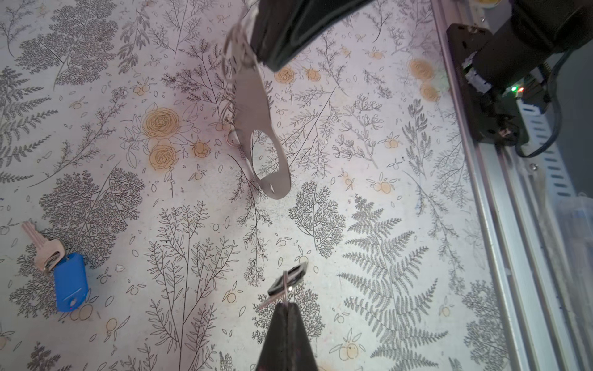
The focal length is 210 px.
[request] If you faced the camera, which of your ears, right or left, would be farther from the blue tag near [69, 272]?
[reply] left
[request] Where would you grab the key near [50, 254], its left or right side, to pull it in toward the middle of the image?
[reply] right
